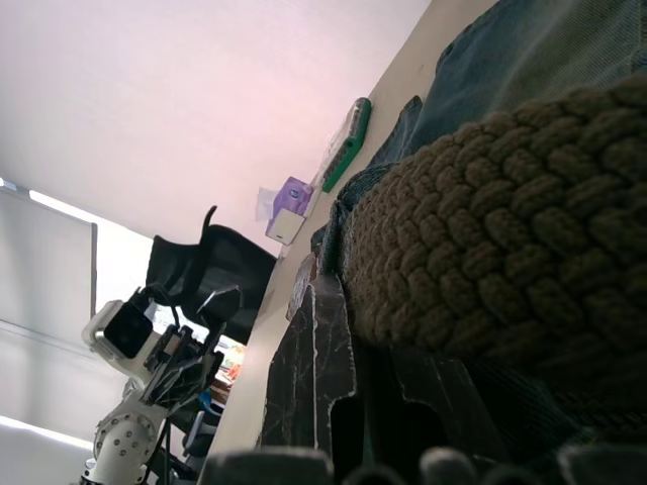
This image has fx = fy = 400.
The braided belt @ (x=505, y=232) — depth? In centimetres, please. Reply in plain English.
That's 5.7 centimetres.
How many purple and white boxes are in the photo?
There is one purple and white box.
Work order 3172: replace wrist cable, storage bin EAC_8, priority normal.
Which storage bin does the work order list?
The work order lists storage bin EAC_8.
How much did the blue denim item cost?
Can't tell from the photo.
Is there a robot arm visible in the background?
Yes, a robot arm is visible in the background.
